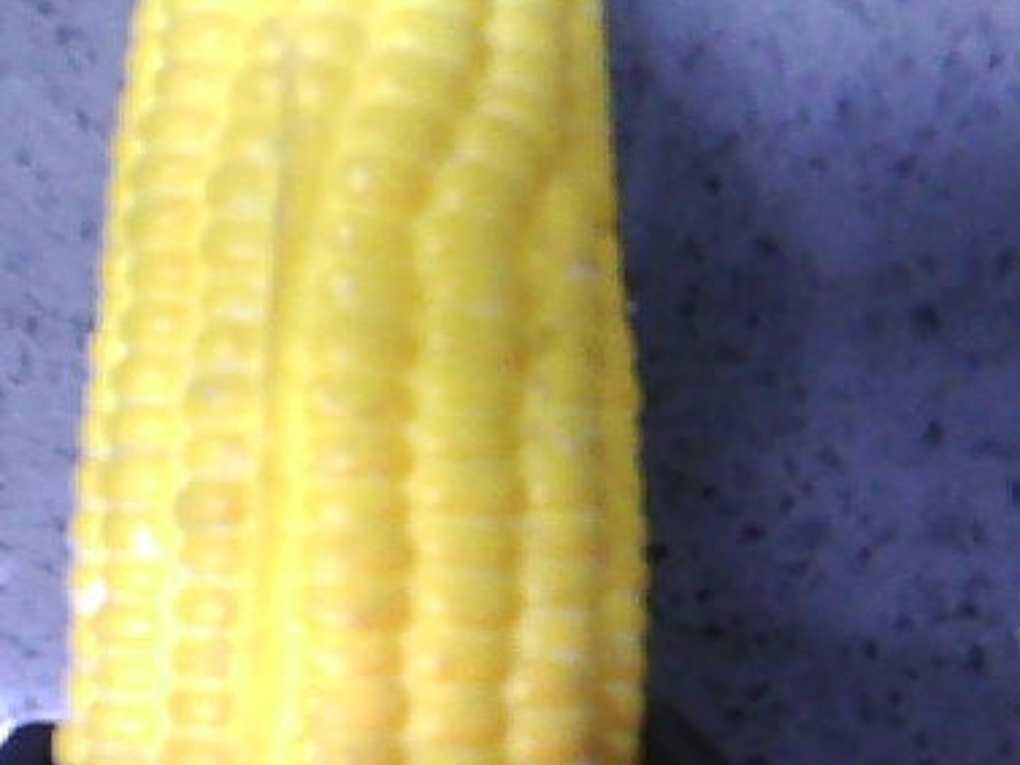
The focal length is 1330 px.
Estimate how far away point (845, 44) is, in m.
0.14
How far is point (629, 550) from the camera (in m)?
0.10
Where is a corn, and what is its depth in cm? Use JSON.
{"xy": [344, 752], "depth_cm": 8.3}
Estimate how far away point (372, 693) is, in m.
0.08
